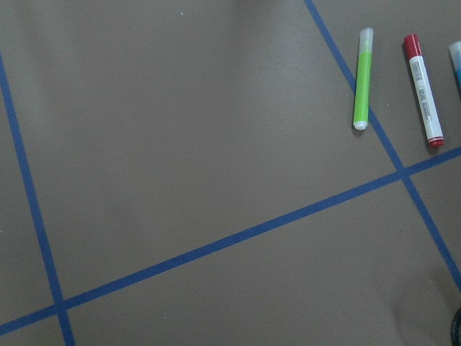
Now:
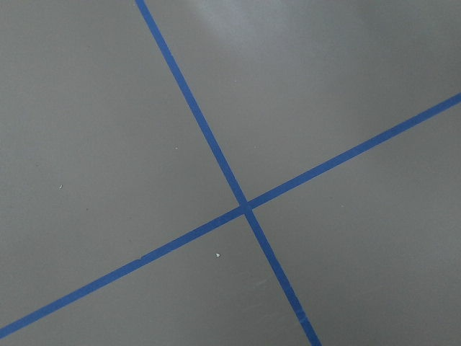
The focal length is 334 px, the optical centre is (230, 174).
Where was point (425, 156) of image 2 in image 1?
[267, 269]
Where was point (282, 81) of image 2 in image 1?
[130, 170]
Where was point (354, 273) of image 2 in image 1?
out of view
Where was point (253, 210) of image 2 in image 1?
[69, 310]
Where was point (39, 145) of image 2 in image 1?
out of view
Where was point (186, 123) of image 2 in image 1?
[20, 204]
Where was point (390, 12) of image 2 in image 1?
[255, 109]
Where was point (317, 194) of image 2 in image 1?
[142, 300]
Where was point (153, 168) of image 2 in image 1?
out of view
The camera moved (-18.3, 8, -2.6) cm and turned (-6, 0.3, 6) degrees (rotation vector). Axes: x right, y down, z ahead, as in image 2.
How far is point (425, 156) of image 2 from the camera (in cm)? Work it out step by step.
In image 1: (267, 269)
Lens distortion: small
Corrected for the turn = (267, 269) rotated by (6, -0.3, -6) degrees = (272, 228)
Shift in x = 272 − 425 = -153 px
Pixels from centre = 272 − 230 = 42 px
Depth = (focal length × move right − pixels from centre × move ahead) / shift = (334 × (-18.3) − 42 × (-2.6)) / (-153) = (-6112.2 − (-109.2)) / (-153) = -6003 / (-153) = 39.2 cm
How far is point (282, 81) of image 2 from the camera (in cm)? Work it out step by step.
In image 1: (130, 170)
Lens distortion: small
Corrected for the turn = (130, 170) rotated by (6, -0.3, -6) degrees = (126, 146)
Shift in x = 126 − 282 = -156 px
Pixels from centre = 126 − 230 = -104 px
Depth = (focal length × move right − pixels from centre × move ahead) / shift = (334 × (-18.3) − (-104) × (-2.6)) / (-156) = (-6112.2 − 270.4) / (-156) = -6382.6 / (-156) = 40.9 cm
